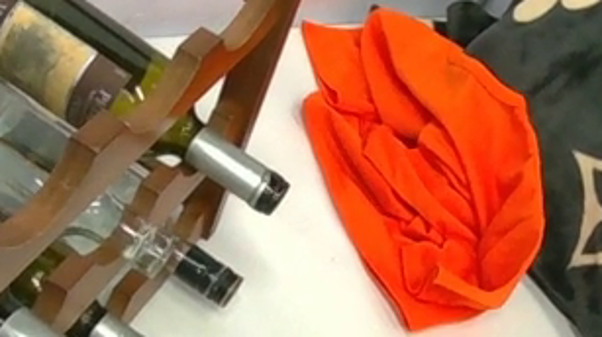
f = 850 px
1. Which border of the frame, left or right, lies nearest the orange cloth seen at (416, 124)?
right
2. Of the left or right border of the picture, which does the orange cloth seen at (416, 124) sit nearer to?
right
